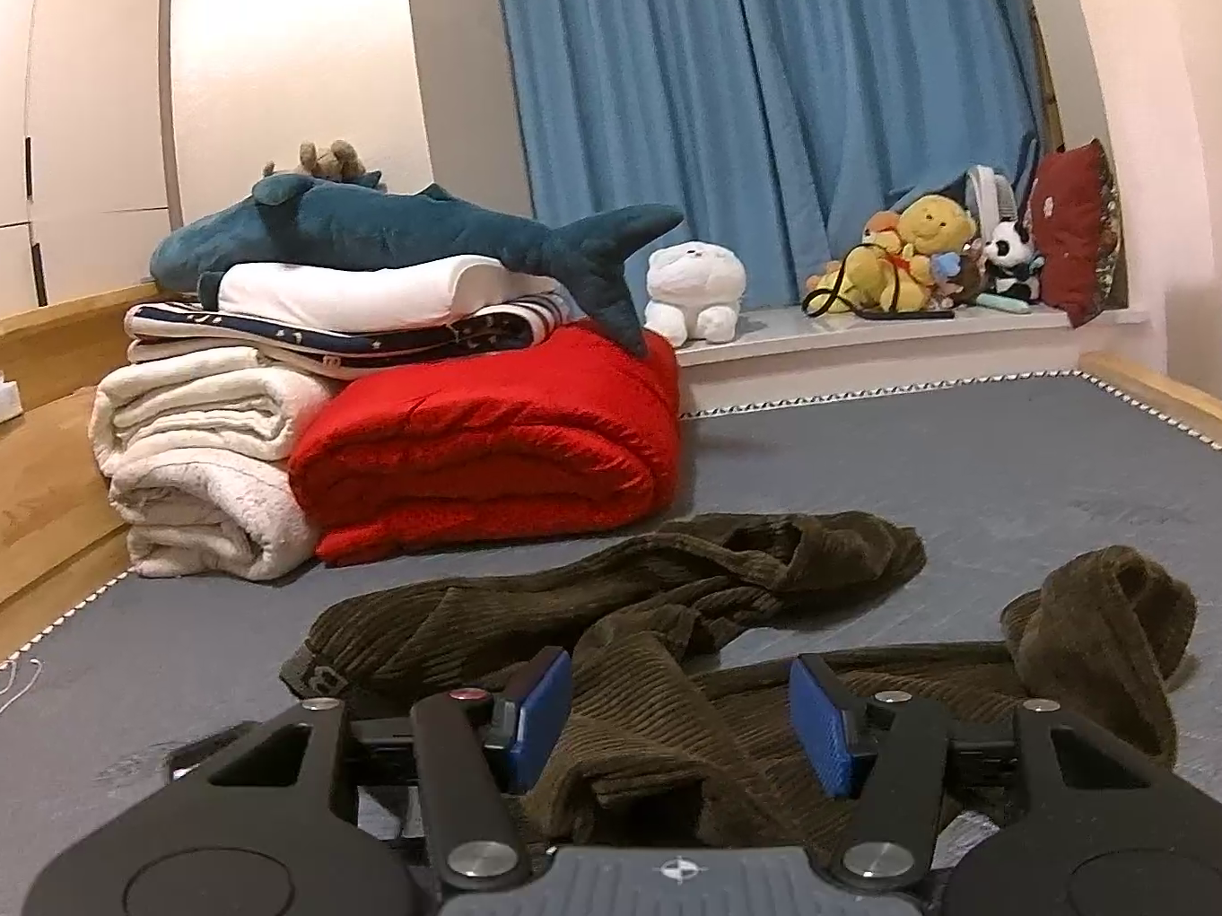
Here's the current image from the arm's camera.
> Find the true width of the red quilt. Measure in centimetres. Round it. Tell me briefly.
Maybe 27 centimetres.
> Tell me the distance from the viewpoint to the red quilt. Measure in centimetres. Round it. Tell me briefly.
The depth is 86 centimetres.
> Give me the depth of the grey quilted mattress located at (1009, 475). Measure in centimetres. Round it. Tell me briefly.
About 86 centimetres from the camera.
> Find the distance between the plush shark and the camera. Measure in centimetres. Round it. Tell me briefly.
About 102 centimetres.
